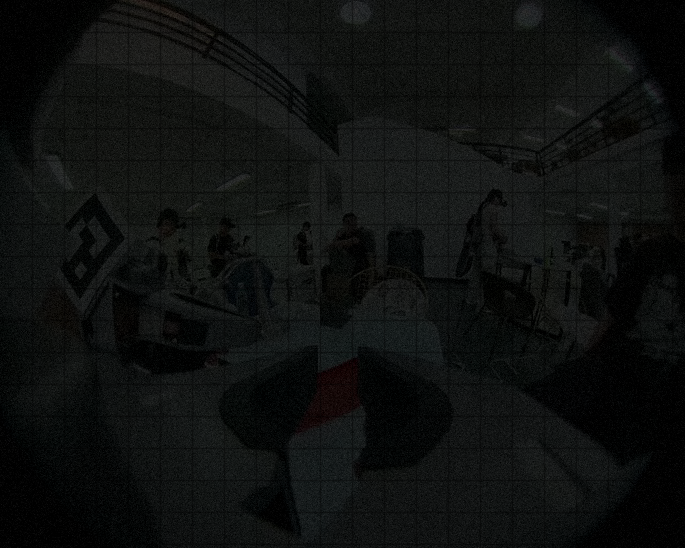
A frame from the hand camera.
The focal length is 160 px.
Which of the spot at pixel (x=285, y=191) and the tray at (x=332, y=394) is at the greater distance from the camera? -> the spot at pixel (x=285, y=191)
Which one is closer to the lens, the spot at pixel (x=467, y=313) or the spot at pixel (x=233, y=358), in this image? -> the spot at pixel (x=233, y=358)
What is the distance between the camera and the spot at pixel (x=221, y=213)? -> 4.67 m
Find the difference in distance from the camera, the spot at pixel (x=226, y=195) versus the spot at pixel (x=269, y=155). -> 1.47 m
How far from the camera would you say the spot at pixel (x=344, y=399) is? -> 0.24 m
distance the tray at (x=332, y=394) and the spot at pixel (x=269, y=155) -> 3.45 m
